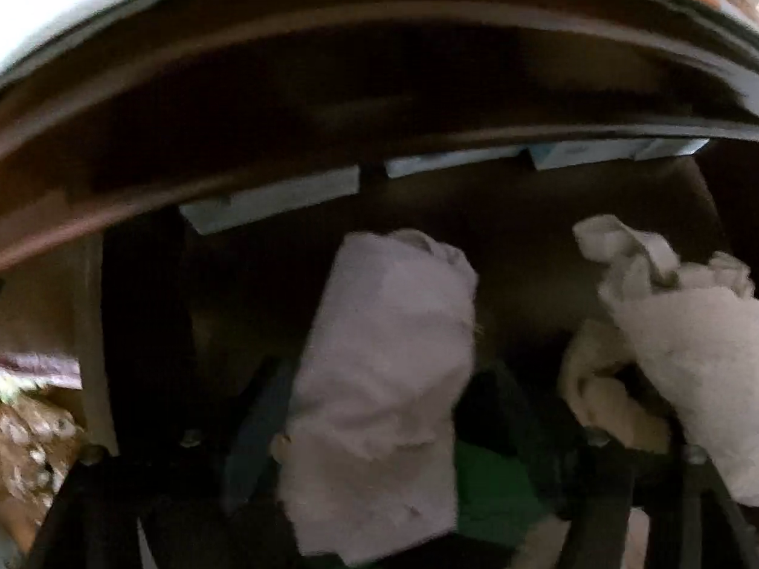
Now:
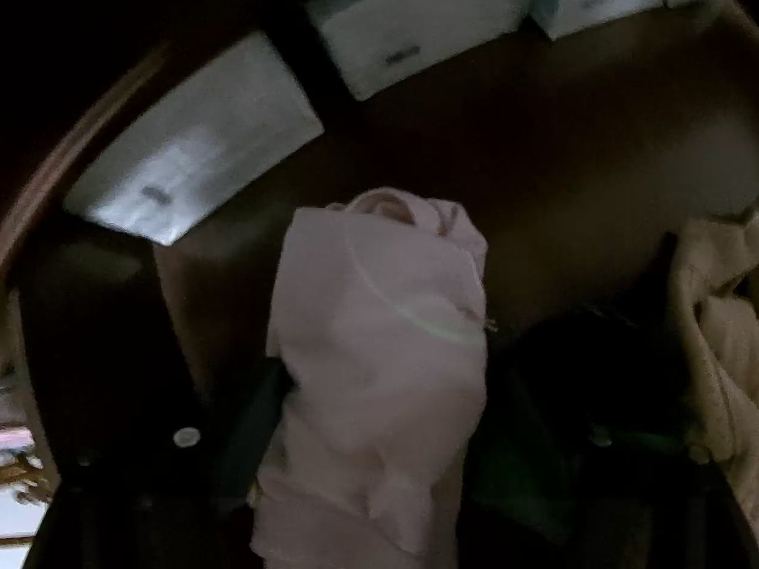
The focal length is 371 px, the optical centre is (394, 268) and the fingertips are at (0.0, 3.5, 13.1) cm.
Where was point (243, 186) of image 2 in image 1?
[283, 211]
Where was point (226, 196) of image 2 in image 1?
[267, 214]
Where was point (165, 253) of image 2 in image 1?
[197, 239]
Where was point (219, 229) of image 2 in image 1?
[249, 234]
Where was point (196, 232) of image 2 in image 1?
[232, 231]
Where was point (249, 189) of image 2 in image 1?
[287, 214]
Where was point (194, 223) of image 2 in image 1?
[233, 225]
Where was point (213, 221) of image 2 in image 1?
[248, 228]
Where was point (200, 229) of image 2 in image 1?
[235, 231]
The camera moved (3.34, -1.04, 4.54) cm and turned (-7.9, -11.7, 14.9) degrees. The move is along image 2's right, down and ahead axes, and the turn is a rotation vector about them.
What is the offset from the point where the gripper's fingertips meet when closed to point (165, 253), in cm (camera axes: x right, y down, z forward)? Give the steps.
Same point in image 1: (197, 239)
Lens distortion: too large to triangulate
Estimated depth ≈ 14.0 cm
Right of the camera ≈ -10.0 cm
Down from the camera ≈ -0.6 cm
Offset = (right, down, depth) − fingertips = (-10.0, -0.6, 14.0) − (0.0, 3.5, 13.1) = (-10.0, -4.1, 0.9) cm
Is that point where the fingertips would close? no
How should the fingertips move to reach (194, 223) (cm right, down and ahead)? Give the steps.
Same point in image 1: (233, 225)
Lens distortion: too large to triangulate
Estimated depth ≈ 13.9 cm
Right of the camera ≈ -8.4 cm
Down from the camera ≈ -1.9 cm
Offset = (right, down, depth) − fingertips = (-8.4, -1.9, 13.9) − (0.0, 3.5, 13.1) = (-8.4, -5.4, 0.8) cm
Is that point where the fingertips would close? no
